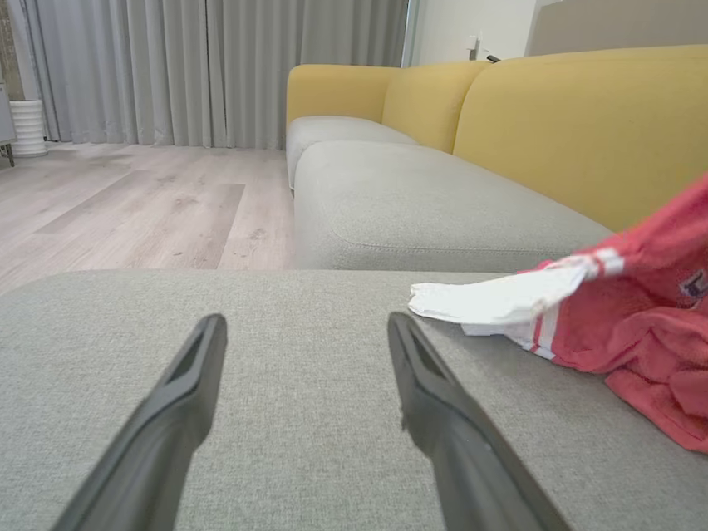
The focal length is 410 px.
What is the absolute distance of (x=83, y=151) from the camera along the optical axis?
280.1 cm

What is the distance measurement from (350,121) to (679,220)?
227.0 centimetres

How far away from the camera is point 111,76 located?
3.059 m

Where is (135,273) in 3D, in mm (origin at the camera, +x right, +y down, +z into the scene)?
(-222, 8, 389)

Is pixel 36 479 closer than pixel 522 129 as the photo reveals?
Yes

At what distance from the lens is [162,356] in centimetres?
26.4

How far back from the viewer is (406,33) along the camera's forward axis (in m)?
3.337

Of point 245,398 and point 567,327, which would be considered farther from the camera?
point 567,327

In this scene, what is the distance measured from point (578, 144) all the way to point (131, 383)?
1053mm

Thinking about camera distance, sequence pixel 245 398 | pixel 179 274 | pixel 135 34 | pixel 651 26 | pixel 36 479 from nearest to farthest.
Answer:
pixel 36 479, pixel 245 398, pixel 179 274, pixel 651 26, pixel 135 34

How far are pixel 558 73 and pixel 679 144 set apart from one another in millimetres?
457

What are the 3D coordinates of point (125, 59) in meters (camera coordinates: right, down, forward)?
(-1.774, -1.614, 3.039)

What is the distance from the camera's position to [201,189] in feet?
6.886

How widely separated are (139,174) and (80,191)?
1.443 feet

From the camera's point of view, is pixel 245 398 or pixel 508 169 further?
pixel 508 169

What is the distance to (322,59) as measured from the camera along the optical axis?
3319 millimetres

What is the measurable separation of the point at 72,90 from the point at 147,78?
1.992 feet

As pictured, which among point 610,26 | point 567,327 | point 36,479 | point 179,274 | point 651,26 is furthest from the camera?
point 610,26

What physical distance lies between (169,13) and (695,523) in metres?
3.788

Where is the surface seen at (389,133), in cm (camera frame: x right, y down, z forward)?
(16.1, -61.8, 198.6)

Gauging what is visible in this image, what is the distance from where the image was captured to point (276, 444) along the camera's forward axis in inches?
8.06

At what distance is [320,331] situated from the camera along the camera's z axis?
309mm

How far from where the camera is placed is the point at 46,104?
301.7 cm
